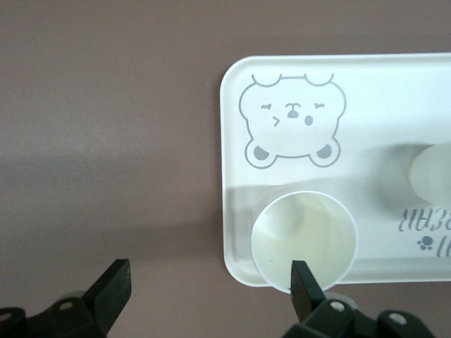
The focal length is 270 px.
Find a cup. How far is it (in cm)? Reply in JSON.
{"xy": [430, 177], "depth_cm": 24.4}
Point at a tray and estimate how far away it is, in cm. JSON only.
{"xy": [370, 110], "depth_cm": 26.4}
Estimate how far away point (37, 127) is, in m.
0.265
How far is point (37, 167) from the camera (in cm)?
26.9
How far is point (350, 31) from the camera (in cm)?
25.8
